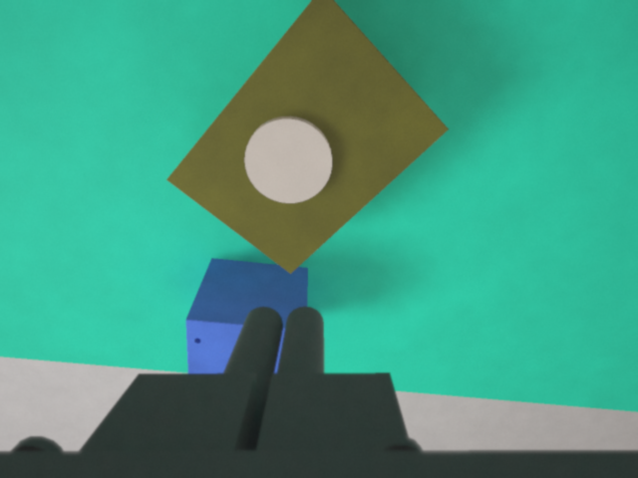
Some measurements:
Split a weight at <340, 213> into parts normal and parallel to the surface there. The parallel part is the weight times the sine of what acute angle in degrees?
0

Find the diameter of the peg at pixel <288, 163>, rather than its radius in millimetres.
48

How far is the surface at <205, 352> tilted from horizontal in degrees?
0

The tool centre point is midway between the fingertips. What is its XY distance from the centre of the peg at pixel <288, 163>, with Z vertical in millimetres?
6

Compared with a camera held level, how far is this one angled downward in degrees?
61

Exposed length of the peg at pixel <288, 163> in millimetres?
7

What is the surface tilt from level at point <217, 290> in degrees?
90

